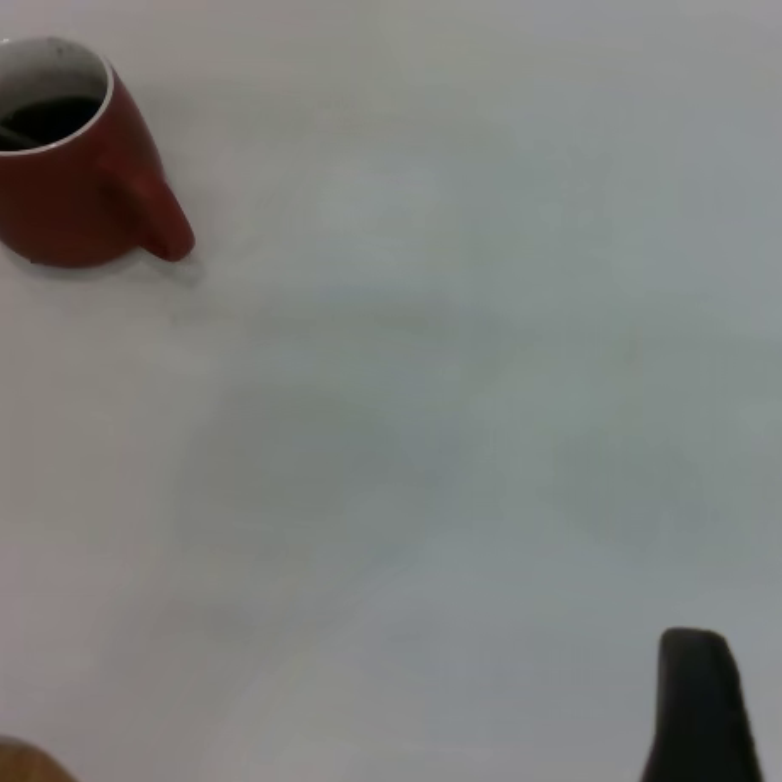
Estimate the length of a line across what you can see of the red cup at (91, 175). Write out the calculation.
Actual size ≈ 10.9 cm
Endpoints: (91, 51), (91, 264)
Apparent size = 264 - 51 = 213 px
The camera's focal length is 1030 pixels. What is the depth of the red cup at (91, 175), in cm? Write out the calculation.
Distance from the camera = focal length × actual size / apparent size = 1030 × 10.9 / 213 = 52.7 cm
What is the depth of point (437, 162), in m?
0.613
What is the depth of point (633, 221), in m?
0.602
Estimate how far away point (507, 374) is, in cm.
55.0
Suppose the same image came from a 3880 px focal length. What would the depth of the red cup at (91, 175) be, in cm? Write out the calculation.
Distance from the camera = focal length × actual size / apparent size = 3880 × 10.9 / 213 = 198.6 cm
